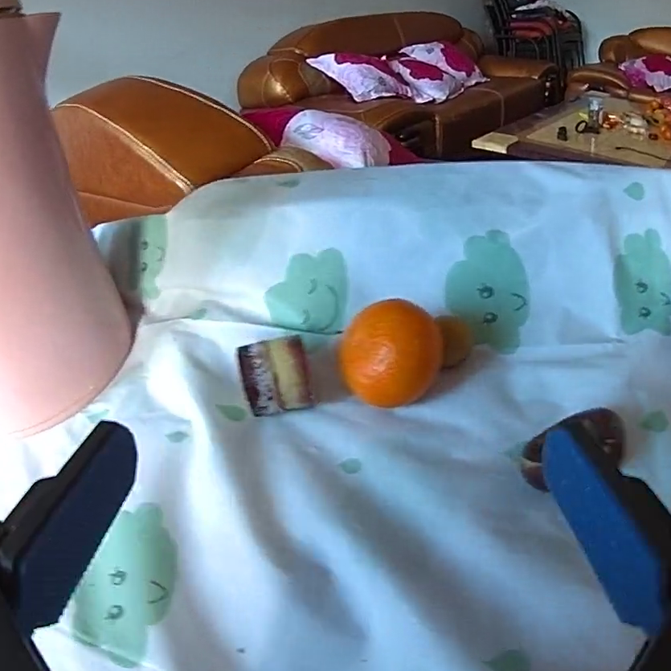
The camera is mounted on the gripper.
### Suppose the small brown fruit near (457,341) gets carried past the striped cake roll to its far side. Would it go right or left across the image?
left

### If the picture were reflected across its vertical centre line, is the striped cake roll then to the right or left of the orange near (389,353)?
right

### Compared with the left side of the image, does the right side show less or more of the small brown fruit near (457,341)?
more

